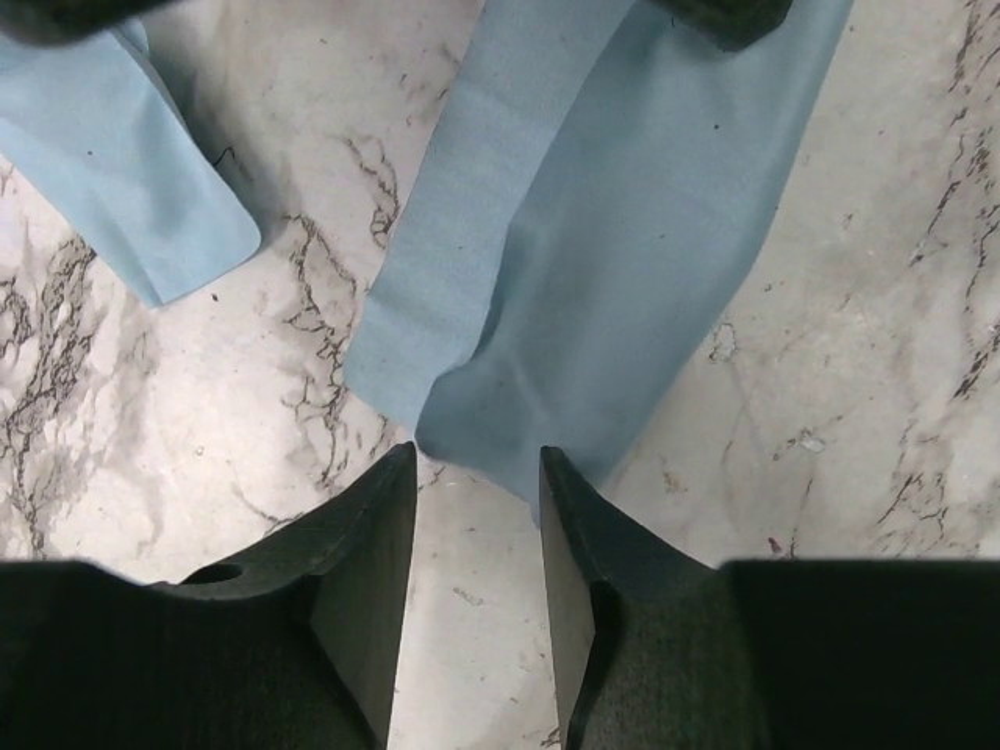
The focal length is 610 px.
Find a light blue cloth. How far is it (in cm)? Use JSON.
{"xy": [605, 171], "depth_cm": 13.2}
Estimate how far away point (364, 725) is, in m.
0.093
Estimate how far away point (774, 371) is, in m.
0.138
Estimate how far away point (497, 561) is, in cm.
17.5
